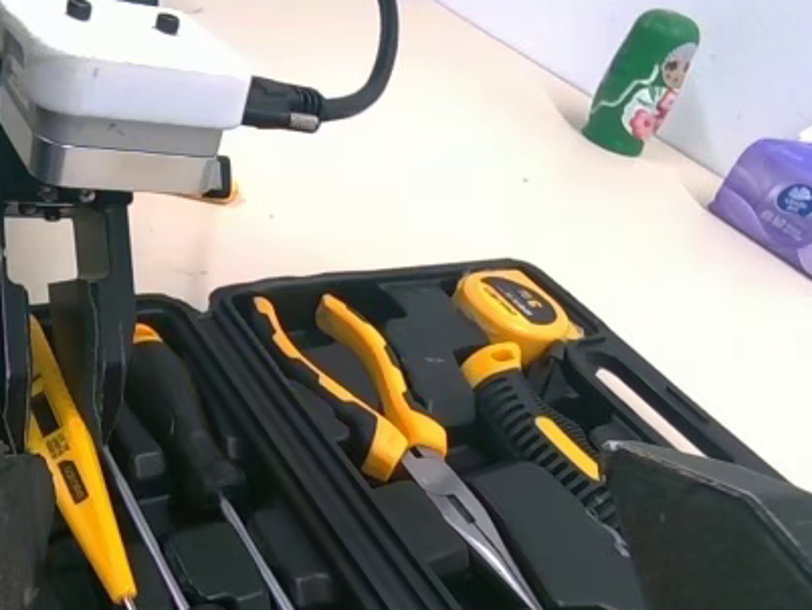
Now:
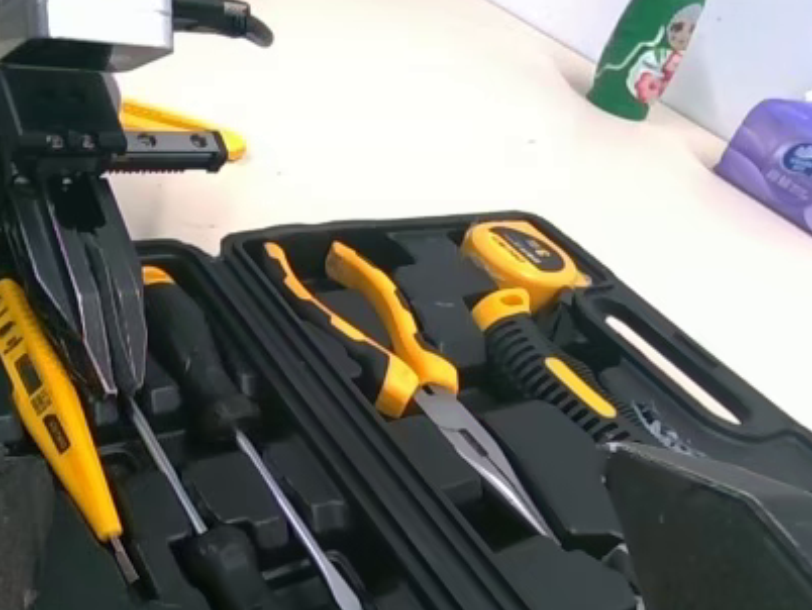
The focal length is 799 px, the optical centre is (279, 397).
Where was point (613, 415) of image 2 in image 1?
[602, 478]
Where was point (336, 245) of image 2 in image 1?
[326, 297]
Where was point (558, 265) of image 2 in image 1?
[550, 317]
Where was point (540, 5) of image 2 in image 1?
[536, 38]
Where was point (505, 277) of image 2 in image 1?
[497, 330]
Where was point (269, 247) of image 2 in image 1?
[258, 302]
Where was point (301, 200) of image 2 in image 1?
[295, 244]
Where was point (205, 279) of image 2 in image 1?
[192, 337]
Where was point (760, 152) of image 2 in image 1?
[754, 192]
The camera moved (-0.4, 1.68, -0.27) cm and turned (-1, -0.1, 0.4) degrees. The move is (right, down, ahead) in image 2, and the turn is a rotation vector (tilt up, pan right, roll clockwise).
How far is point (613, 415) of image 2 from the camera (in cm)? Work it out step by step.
In image 1: (602, 478)
Lens distortion: small
Without the rotation = (602, 478) rotated by (1, 0.1, -0.4) degrees = (604, 462)
Shift in y = 462 - 415 = 47 px
Pixels from centre = 462 - 397 = 65 px
Depth = (focal length * move down - pixels from centre * move ahead) / shift = (799 * 1.68 - 65 * (-0.27)) / 47 = (1342.32 - (-17.55)) / 47 = 1359.87 / 47 = 28.9 cm
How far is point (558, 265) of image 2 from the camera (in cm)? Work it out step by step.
In image 1: (550, 317)
Lens distortion: small
Without the rotation = (550, 317) rotated by (1, 0.1, -0.4) degrees = (551, 301)
Shift in y = 301 - 265 = 36 px
Pixels from centre = 301 - 397 = -96 px
Depth = (focal length * move down - pixels from centre * move ahead) / shift = (799 * 1.68 - (-96) * (-0.27)) / 36 = (1342.32 - 25.92) / 36 = 1316.4 / 36 = 36.6 cm
